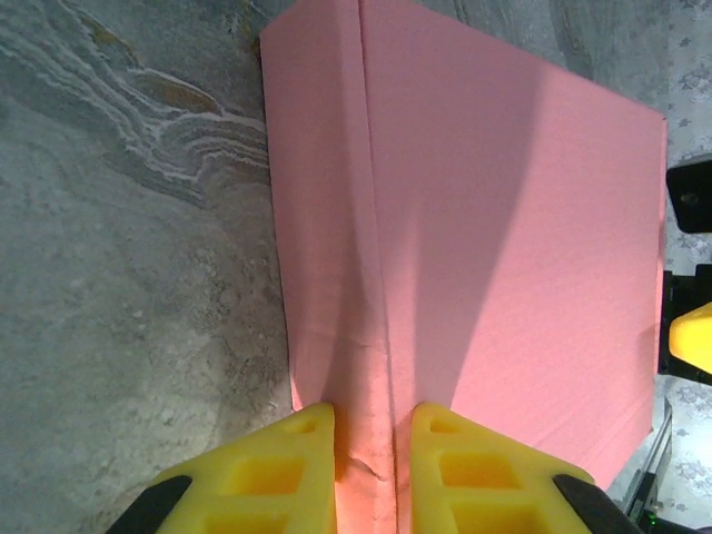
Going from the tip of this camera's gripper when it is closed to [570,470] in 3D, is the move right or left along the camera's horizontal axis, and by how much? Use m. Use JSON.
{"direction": "right", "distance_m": 0.030}

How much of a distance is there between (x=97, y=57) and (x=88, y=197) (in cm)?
2.3

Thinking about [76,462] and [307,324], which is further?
[307,324]

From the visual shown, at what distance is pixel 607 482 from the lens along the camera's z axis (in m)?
0.189

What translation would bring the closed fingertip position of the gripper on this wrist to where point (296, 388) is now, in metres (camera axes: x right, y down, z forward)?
(-0.016, -0.008, 0.006)

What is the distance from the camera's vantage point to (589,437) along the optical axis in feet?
0.545

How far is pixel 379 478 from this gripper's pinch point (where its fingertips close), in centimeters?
1.3

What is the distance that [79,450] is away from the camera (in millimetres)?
68

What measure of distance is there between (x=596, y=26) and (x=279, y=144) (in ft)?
1.020

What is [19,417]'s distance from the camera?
63 millimetres

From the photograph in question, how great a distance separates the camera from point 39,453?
64 mm

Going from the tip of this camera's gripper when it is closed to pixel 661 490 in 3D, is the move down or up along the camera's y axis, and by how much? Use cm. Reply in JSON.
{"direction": "down", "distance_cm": 30.6}

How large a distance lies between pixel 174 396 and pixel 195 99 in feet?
0.182

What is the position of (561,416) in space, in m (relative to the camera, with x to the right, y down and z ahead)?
(0.067, 0.050, 0.145)

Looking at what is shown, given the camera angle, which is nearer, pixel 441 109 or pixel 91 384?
pixel 91 384

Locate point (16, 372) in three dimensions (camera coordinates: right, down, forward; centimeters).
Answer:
(-5.0, 1.5, 6.2)

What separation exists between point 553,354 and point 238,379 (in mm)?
97

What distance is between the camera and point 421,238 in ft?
0.287

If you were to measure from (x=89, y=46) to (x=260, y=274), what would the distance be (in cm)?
5.0

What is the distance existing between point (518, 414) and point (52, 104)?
126 millimetres

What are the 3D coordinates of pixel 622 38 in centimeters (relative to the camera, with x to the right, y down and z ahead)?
(21.9, -19.3, 36.2)

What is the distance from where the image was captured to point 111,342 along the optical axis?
0.072 m

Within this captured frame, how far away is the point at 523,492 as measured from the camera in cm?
5.8

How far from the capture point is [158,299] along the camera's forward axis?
3.05 inches
